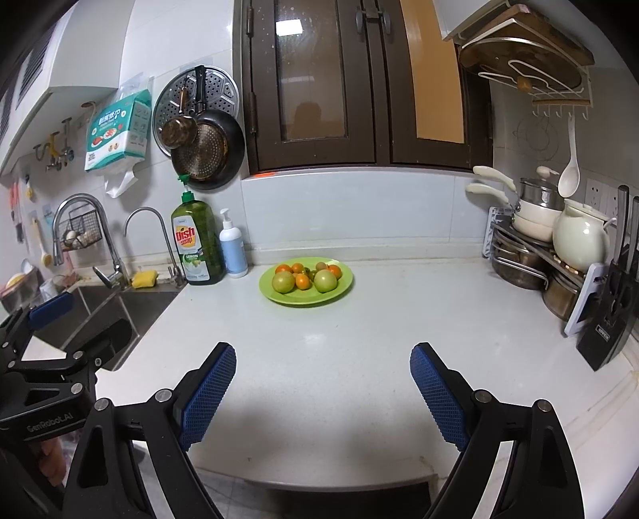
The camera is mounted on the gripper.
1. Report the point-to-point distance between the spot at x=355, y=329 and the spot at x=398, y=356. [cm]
9.8 cm.
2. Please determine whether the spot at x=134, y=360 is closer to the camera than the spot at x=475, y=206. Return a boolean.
True
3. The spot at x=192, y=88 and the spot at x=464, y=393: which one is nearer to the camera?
The spot at x=464, y=393.
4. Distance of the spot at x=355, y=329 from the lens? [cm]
43.7 cm.
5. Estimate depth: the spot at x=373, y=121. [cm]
58.1 cm.
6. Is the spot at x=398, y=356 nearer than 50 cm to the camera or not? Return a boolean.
True
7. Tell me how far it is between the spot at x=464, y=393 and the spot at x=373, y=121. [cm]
69.9 cm.
